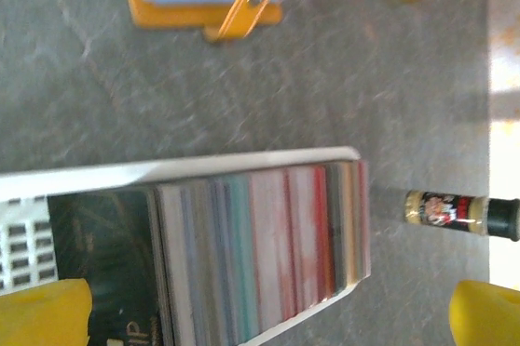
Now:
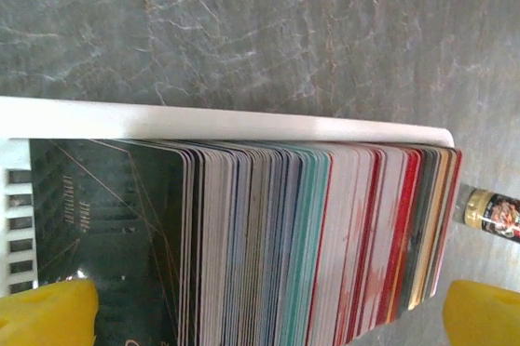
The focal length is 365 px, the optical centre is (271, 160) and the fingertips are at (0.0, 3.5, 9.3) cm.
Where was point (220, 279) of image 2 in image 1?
[183, 269]
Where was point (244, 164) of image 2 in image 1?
[188, 192]
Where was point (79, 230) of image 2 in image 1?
[87, 254]
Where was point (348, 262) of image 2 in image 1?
[280, 252]
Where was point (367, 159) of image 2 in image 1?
[279, 177]
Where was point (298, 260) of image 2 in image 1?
[239, 252]
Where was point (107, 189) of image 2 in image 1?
[102, 223]
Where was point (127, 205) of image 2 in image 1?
[116, 230]
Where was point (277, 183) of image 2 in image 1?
[212, 202]
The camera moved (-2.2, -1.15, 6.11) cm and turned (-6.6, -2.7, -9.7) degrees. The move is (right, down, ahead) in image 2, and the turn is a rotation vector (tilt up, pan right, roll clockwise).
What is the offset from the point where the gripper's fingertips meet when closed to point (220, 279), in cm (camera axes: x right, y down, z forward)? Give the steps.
Same point in image 1: (183, 269)
Lens distortion: small
Corrected for the turn = (183, 269) rotated by (6.6, 2.7, 9.7) degrees = (190, 210)
Shift in y = 210 - 279 = -69 px
Pixels from centre = 210 - 160 = 50 px
Depth = (focal length * move down - pixels from centre * move ahead) / shift = (365 * (-1.15) - 50 * 6.11) / (-69) = (-419.75 - 305.5) / (-69) = -725.25 / (-69) = 10.5 cm
Right of the camera = (x - centre x) * depth / focal length = (220 - 271) * 10.5 / 365 = -1.5 cm
Down from the camera = (y - centre y) * depth / focal length = (279 - 160) * 10.5 / 365 = 3.4 cm
From the fingertips = (right, down, depth) - fingertips = (-1.5, 3.4, 10.5) - (0.0, 3.5, 9.3) = (-1.5, -0.1, 1.2) cm
Is that point where the fingertips would close? maybe
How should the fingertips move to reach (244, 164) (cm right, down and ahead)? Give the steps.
Same point in image 1: (188, 192)
Lens distortion: small
Corrected for the turn = (188, 192) rotated by (6.6, 2.7, 9.7) degrees = (205, 137)
Shift in x = 205 - 244 = -39 px
Pixels from centre = 205 - 271 = -66 px
Depth = (focal length * move right - pixels from centre * move ahead) / shift = (365 * (-2.2) - (-66) * 6.11) / (-39) = (-803 - (-403.26)) / (-39) = -399.74 / (-39) = 10.2 cm
Right of the camera = (x - centre x) * depth / focal length = (244 - 271) * 10.2 / 365 = -0.8 cm
Down from the camera = (y - centre y) * depth / focal length = (164 - 160) * 10.2 / 365 = 0.1 cm
From the fingertips = (right, down, depth) - fingertips = (-0.8, 0.1, 10.2) - (0.0, 3.5, 9.3) = (-0.8, -3.4, 0.9) cm
Is that point where the fingertips would close? no
